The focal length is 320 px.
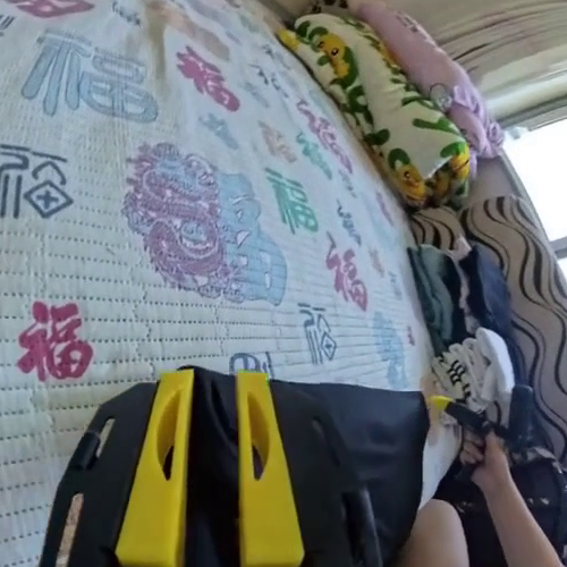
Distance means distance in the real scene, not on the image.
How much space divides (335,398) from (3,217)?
313 mm

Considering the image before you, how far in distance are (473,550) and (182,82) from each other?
1.15 metres

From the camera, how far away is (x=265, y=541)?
53 millimetres

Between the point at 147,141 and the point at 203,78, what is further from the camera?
the point at 203,78

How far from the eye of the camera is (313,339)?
1.091ft

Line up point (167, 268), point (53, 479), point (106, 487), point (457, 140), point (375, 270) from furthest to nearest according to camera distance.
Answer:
point (457, 140) → point (375, 270) → point (167, 268) → point (53, 479) → point (106, 487)

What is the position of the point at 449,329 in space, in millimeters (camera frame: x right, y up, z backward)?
(463, -103, -837)

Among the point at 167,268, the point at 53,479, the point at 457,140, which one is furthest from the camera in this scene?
the point at 457,140

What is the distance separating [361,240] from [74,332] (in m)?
0.50

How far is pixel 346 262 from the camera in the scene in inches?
18.81

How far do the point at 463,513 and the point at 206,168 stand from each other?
3.153ft

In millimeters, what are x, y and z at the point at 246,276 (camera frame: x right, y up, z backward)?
(-32, 7, -285)

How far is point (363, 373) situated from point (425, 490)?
314mm

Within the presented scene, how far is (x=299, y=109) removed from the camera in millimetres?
651

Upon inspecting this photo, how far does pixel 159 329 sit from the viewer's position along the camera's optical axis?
0.647 feet

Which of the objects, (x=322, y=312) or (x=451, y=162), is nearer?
(x=322, y=312)

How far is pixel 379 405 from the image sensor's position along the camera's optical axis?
14.47 inches

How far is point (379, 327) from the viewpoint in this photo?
0.50 metres

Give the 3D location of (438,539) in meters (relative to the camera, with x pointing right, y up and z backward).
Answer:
(0.314, -0.429, -0.429)

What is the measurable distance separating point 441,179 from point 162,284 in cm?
125.3

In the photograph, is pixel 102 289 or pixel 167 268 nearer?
pixel 102 289

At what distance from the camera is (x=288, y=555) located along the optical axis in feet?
0.17

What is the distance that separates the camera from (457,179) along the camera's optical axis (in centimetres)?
115.0
